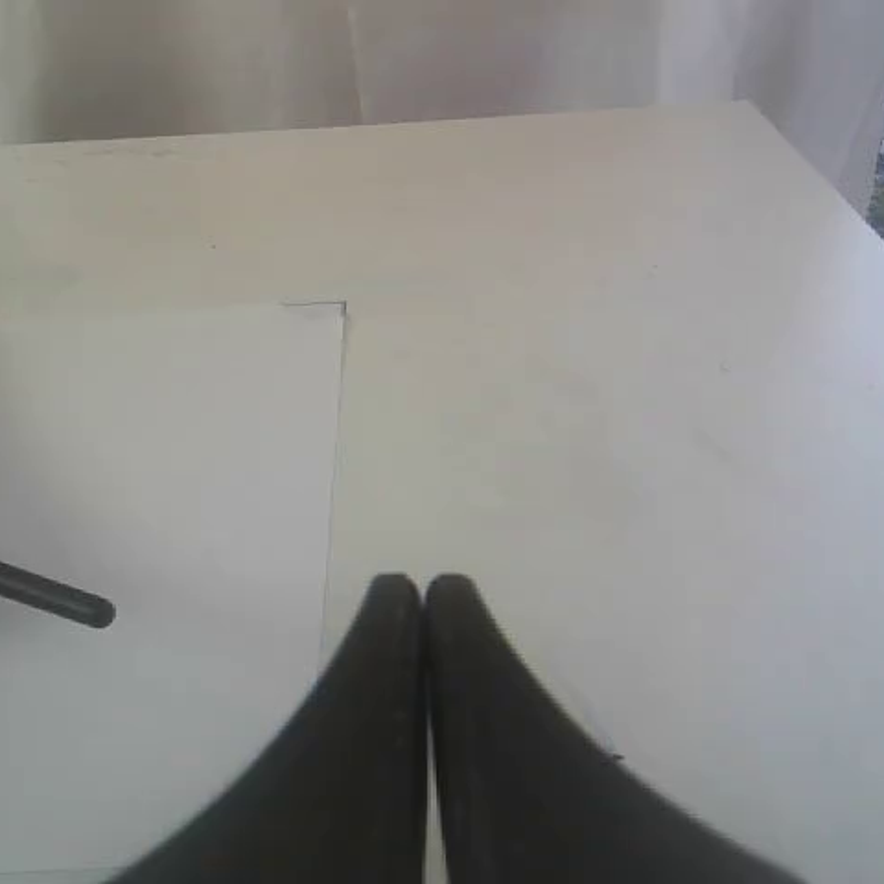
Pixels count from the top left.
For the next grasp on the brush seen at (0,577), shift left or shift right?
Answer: left
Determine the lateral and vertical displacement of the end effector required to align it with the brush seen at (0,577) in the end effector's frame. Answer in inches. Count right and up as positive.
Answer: (-4.8, -2.8)
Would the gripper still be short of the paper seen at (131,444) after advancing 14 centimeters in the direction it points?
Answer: yep
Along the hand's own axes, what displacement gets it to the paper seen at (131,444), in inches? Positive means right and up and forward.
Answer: (-4.7, -3.3, 10.7)
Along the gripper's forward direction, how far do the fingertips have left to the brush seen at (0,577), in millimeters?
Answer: 138
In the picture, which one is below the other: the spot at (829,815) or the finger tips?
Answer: the spot at (829,815)
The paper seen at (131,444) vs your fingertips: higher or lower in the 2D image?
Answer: higher
